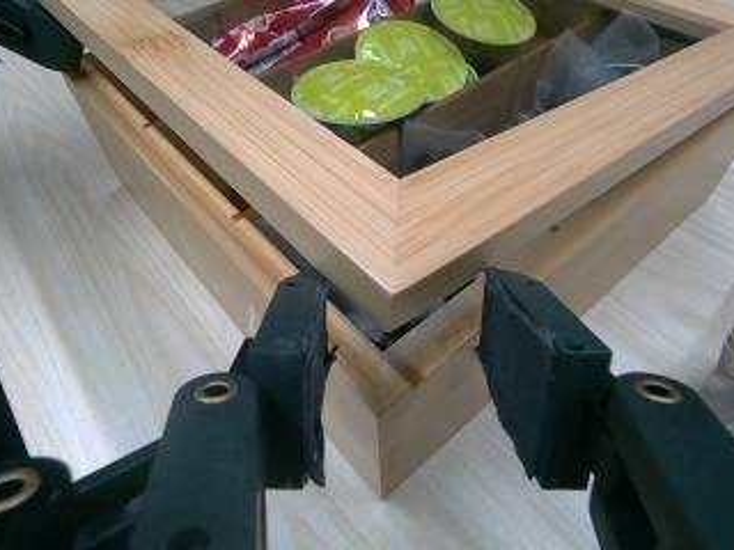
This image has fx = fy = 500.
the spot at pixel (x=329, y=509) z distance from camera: 6.8 inches
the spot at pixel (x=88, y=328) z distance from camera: 8.8 inches
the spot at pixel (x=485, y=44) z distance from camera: 9.1 inches
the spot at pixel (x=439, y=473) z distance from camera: 7.1 inches
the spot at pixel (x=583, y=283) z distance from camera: 7.1 inches
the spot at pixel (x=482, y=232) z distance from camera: 3.6 inches
